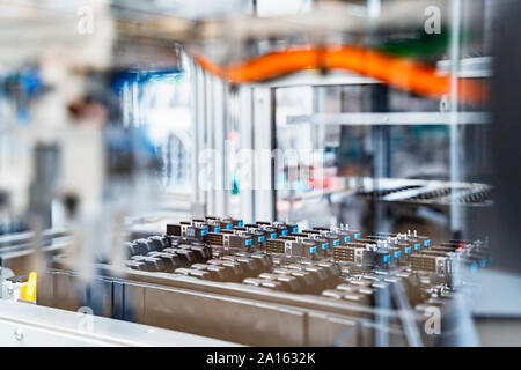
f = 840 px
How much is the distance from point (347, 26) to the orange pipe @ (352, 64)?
0.13m.
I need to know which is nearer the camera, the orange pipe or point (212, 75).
The orange pipe.
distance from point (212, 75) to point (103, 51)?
0.46m.
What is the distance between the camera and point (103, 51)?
2.15m.
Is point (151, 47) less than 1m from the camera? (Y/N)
N.
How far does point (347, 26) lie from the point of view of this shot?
2.23m.
